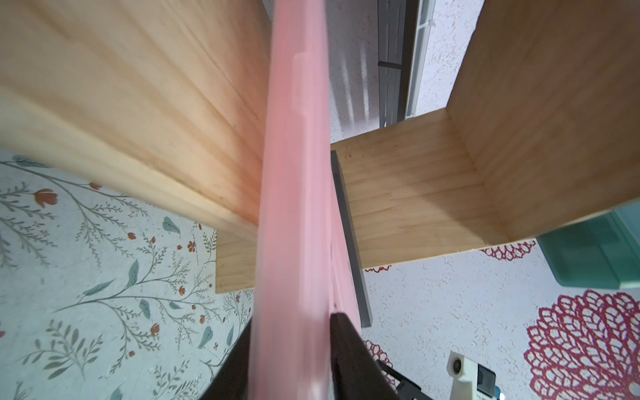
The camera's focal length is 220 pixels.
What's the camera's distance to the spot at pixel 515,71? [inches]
Maybe 7.6 in.
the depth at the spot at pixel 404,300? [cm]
68.3 cm, roughly.
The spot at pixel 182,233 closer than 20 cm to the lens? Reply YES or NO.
NO.
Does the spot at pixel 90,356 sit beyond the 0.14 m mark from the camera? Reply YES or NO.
YES.
